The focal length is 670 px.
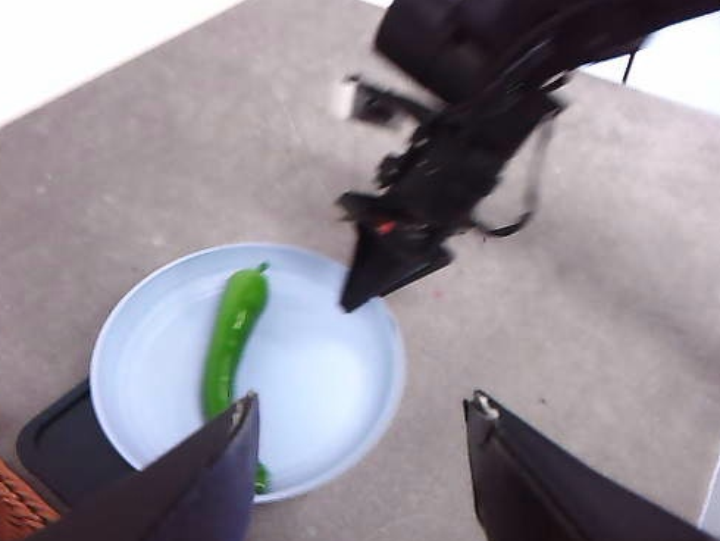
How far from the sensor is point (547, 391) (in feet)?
1.738

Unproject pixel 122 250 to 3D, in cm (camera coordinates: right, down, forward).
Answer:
(-22.1, -1.8, 62.6)

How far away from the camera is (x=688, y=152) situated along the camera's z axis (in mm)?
770

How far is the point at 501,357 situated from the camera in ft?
1.812

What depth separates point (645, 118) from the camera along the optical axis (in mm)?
818

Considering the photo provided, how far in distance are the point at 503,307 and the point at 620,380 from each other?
0.371 ft

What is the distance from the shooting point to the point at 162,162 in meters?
0.723

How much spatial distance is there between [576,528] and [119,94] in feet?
2.736

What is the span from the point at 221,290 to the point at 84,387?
0.130 m

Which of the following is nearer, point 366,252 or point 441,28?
point 441,28

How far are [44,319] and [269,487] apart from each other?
25.5 cm

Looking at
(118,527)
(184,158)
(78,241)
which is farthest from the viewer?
(184,158)

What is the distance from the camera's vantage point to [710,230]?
67.6cm

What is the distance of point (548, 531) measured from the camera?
90 millimetres

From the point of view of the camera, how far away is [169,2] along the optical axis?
904mm

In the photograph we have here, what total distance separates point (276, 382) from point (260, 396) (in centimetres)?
1.7

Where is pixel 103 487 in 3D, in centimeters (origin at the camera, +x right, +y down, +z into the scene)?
(-17.5, 14.8, 45.7)

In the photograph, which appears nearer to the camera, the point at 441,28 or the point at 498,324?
the point at 441,28

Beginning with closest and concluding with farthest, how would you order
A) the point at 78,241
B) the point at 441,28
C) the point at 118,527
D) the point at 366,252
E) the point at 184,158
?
the point at 118,527, the point at 441,28, the point at 366,252, the point at 78,241, the point at 184,158

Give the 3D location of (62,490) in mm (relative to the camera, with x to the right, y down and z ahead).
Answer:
(-202, 149, 455)

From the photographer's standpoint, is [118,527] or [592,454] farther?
[592,454]

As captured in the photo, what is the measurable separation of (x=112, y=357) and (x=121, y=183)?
25.6 centimetres

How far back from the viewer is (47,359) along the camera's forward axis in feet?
1.752
